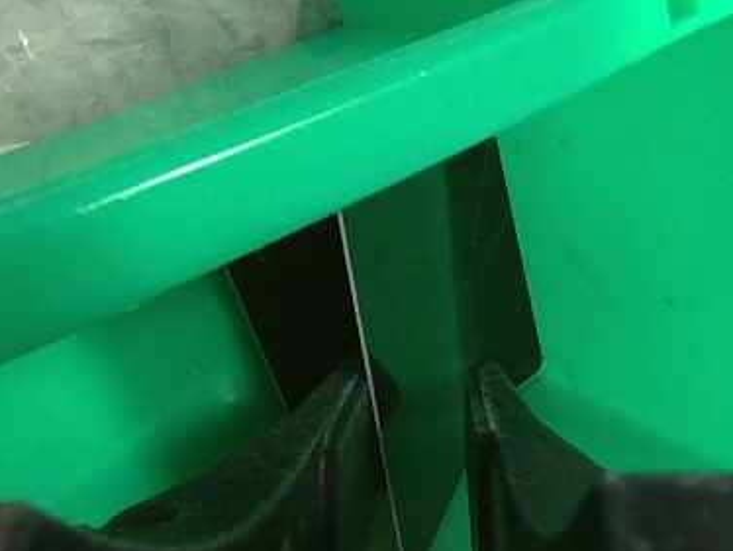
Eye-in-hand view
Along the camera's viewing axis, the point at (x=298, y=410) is 11.5 cm out.
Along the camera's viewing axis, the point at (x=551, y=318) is 18.5 cm out.
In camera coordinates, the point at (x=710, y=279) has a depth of 13.5 cm.
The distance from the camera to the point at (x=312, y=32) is 15.0 cm.
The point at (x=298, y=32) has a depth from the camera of 14.9 cm.
